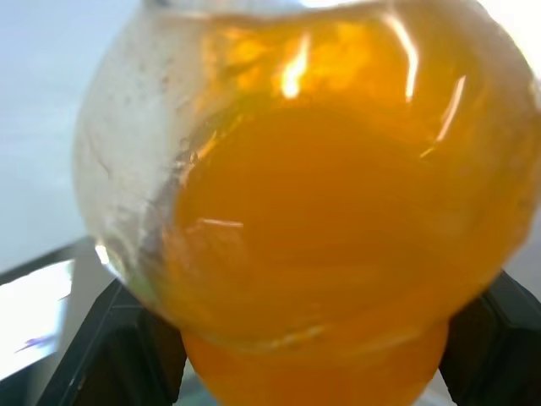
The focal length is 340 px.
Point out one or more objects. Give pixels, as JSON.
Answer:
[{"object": "bottle", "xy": [314, 211]}]

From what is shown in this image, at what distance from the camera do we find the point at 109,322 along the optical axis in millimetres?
64

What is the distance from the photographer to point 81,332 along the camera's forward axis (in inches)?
2.48

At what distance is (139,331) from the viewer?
66 millimetres
